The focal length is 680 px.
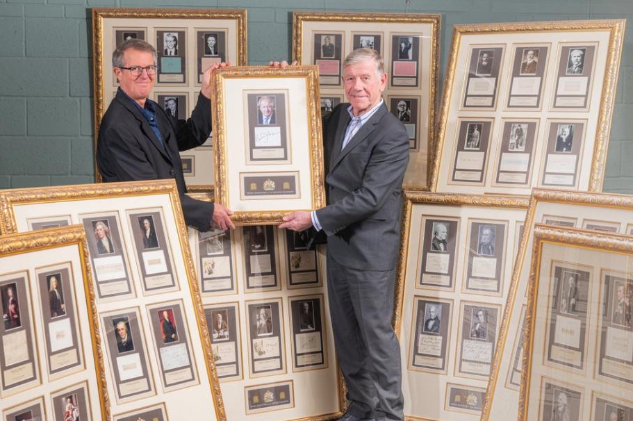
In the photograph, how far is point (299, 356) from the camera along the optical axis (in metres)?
3.52

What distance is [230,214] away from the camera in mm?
3223

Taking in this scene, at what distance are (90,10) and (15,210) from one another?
1799 millimetres

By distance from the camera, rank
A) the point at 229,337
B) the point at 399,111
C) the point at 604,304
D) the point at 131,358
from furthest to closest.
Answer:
the point at 399,111
the point at 229,337
the point at 131,358
the point at 604,304

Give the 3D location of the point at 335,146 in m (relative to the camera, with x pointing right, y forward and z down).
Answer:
(0.09, 3.39, -0.32)

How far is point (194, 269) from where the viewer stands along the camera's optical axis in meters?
2.90

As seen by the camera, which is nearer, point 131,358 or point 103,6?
point 131,358

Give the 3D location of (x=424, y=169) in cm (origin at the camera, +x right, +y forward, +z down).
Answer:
(64, 406, -24)

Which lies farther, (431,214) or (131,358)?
(431,214)

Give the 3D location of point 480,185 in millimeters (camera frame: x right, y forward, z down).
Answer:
(852, 3549, -128)

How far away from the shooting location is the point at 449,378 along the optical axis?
349 cm

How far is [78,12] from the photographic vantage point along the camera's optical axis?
3.87 m

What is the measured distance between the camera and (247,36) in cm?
400

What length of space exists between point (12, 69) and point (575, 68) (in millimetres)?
3062

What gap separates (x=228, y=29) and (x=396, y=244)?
5.31ft

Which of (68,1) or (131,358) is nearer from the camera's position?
(131,358)

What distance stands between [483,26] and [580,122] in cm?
73

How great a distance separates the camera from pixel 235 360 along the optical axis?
3412 mm

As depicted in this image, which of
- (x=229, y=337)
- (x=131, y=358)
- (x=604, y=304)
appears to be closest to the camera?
(x=604, y=304)

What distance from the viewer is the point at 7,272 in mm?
2084

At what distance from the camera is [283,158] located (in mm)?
3323

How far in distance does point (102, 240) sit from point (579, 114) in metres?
2.34

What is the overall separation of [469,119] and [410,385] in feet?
4.70
